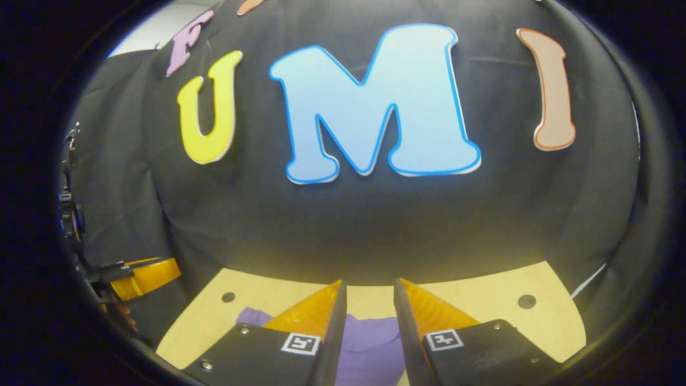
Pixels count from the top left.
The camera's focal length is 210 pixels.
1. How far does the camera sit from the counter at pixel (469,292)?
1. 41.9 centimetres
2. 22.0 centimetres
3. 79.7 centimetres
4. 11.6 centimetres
1.
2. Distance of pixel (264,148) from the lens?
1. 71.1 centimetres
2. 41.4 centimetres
2.
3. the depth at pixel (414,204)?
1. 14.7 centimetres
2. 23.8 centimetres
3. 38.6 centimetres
3.
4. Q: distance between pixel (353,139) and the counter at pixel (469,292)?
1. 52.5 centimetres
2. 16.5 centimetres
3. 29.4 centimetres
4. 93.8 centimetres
1.
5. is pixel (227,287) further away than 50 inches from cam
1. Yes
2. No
2.
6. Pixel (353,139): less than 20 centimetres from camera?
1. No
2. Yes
1.
